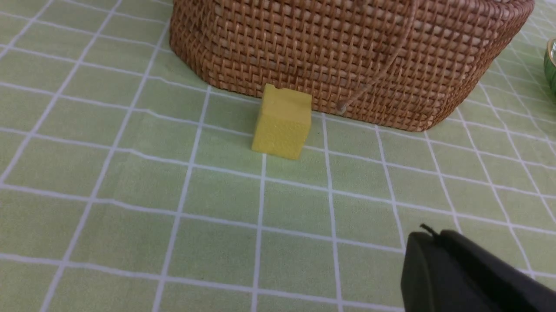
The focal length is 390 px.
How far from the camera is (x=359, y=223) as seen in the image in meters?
0.257

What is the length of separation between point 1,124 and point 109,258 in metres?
0.110

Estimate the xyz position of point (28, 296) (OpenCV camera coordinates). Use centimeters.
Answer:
(-10.9, 5.9, 16.9)

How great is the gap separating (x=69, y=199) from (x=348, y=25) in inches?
8.00

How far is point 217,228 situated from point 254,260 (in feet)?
0.091

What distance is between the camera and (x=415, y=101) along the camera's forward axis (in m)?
0.313

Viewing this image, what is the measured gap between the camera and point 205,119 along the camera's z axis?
283 millimetres

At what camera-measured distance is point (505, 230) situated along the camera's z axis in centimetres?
29.6

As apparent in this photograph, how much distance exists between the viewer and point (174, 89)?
295 millimetres

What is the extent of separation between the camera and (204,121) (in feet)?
0.923

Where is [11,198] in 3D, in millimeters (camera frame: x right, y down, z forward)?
(-136, 19, 198)

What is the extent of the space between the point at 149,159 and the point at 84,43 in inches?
4.99

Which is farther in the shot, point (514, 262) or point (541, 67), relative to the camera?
point (541, 67)

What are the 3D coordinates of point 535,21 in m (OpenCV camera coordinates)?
(0.414, -0.227, 0.638)

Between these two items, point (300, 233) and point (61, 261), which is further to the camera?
point (300, 233)

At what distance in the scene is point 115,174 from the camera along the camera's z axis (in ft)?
0.742

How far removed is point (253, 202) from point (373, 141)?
131 millimetres

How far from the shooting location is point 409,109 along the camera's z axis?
0.320 m

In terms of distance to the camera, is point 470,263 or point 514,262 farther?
point 514,262

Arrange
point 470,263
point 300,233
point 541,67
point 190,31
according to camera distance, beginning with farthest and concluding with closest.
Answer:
point 541,67 → point 190,31 → point 300,233 → point 470,263

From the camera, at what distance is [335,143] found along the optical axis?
0.307m

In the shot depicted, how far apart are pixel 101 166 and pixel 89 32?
142 millimetres

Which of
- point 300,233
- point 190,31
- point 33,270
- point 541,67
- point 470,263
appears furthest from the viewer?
point 541,67
